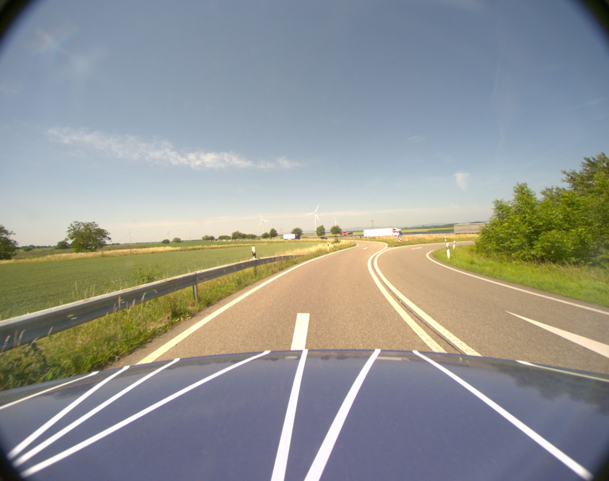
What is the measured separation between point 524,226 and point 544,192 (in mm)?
11500

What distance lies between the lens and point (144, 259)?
135 ft

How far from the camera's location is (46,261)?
44262mm

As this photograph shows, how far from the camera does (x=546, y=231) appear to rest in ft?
38.0

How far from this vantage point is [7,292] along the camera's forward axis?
18.0 metres

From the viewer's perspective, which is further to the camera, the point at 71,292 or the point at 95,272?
the point at 95,272

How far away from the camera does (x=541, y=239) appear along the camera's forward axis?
10.3 meters

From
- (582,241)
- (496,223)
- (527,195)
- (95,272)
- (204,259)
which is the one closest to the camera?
(582,241)

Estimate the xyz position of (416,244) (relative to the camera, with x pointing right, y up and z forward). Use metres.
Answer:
(19.32, -0.23, 37.18)

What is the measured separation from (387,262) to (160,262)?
37089 mm

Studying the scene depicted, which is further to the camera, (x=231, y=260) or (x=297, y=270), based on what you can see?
(x=231, y=260)

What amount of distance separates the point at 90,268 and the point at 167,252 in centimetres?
2375

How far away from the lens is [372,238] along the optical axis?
232 feet

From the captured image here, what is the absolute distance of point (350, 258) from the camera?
17682mm

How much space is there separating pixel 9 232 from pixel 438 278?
10273 centimetres

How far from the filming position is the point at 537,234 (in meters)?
11.9

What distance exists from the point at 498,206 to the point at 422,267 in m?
5.88

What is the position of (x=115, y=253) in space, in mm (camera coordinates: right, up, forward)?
(-49499, -2685, 55738)

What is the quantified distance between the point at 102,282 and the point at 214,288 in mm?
22014

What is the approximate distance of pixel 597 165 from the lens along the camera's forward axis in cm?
1714

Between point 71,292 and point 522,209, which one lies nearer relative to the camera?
point 522,209

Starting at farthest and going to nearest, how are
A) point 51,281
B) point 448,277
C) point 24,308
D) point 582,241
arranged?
point 51,281, point 24,308, point 582,241, point 448,277

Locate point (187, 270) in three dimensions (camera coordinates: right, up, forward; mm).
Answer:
(-15031, -3465, 27177)
